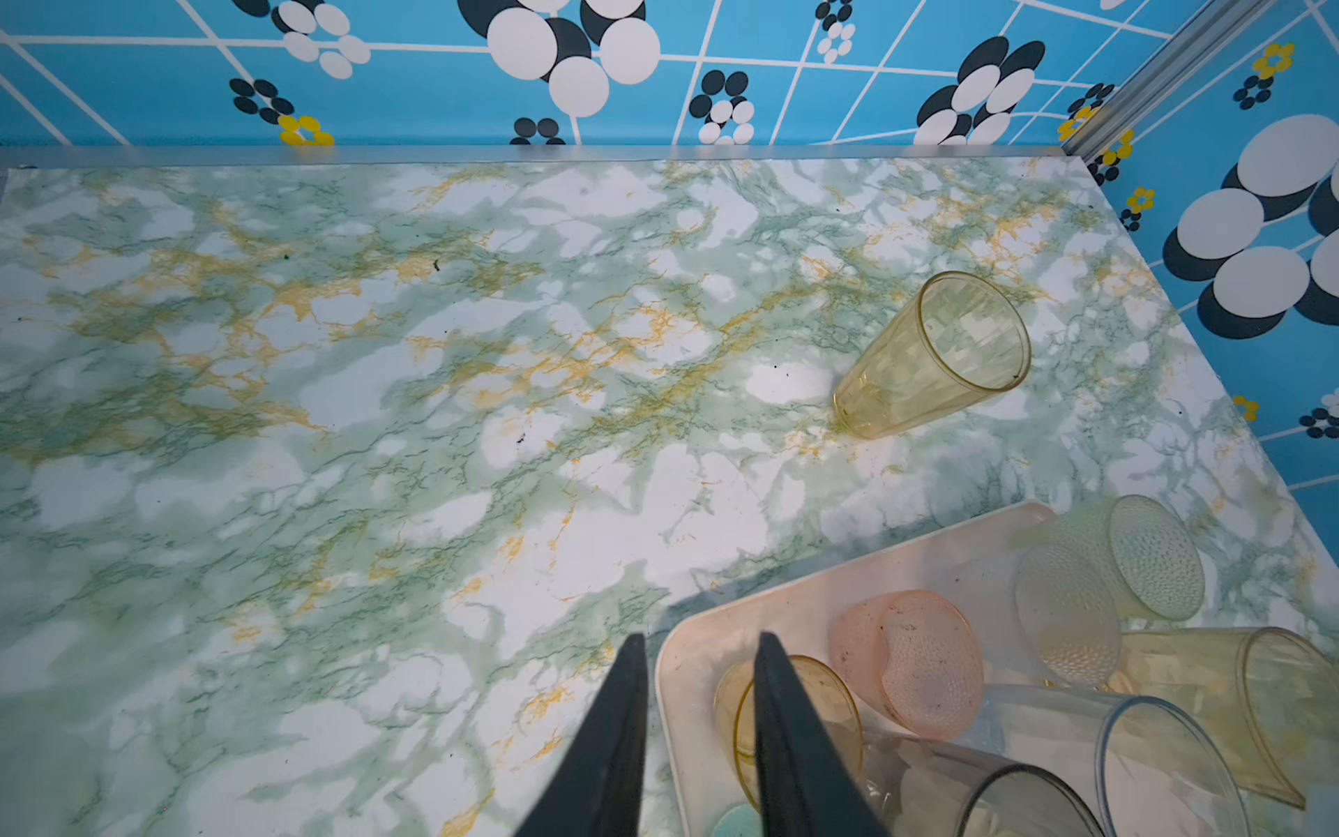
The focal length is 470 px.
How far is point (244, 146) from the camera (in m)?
0.393
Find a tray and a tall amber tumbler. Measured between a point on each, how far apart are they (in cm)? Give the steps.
Tray: pixel (713, 637), depth ~ 32.7 cm
Tall amber tumbler: pixel (941, 361), depth ~ 28.6 cm
Gap in the image plane ~ 22.4 cm
Depth gap = 32.7 - 28.6 = 4.1 cm
Total distance = sqrt(gap in the image plane**2 + depth gap**2) = sqrt(22.4**2 + 4.1**2) = 22.8 cm
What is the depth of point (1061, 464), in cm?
45.7
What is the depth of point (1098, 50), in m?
0.570
